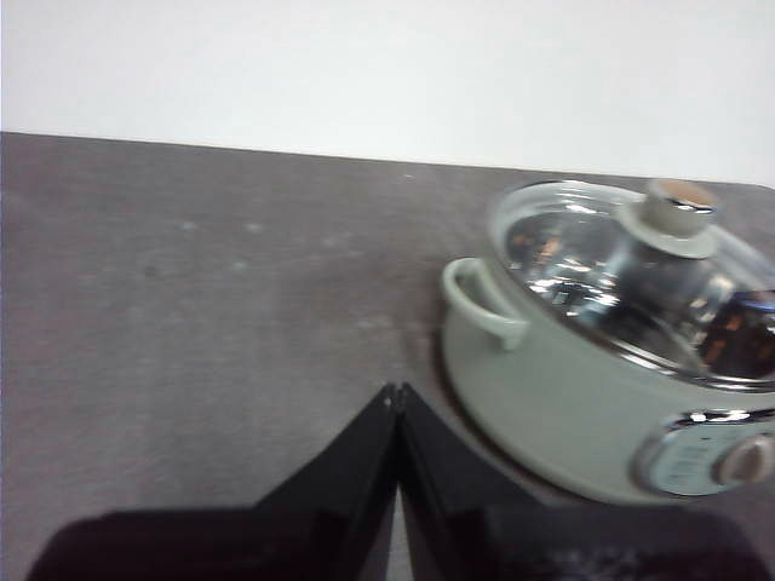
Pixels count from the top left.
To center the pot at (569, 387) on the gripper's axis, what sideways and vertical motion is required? right: 10.5 cm; down: 10.0 cm
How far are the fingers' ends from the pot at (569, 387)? about 22.9 cm
